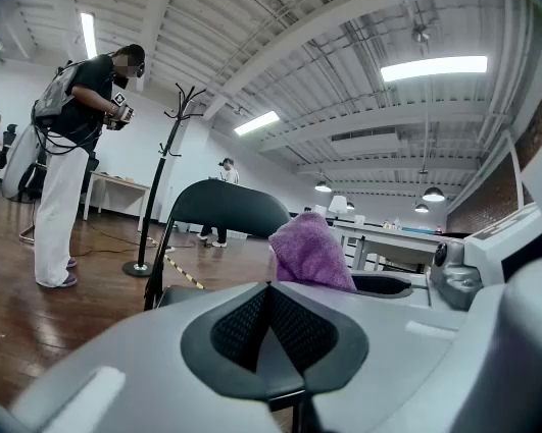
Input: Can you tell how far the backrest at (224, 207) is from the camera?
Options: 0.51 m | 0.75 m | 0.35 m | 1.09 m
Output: 0.51 m
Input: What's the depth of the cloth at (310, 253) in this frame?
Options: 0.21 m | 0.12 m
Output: 0.12 m
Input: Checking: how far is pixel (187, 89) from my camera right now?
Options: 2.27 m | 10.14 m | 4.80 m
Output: 2.27 m
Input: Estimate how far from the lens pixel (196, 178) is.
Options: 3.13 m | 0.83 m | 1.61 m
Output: 3.13 m
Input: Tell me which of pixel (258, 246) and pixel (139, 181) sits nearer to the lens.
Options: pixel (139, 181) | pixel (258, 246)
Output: pixel (139, 181)
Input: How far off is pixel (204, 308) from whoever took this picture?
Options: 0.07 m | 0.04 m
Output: 0.07 m
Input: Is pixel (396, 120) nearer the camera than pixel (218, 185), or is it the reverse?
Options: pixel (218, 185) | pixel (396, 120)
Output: pixel (218, 185)
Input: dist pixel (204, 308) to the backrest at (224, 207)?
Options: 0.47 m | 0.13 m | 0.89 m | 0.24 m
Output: 0.47 m
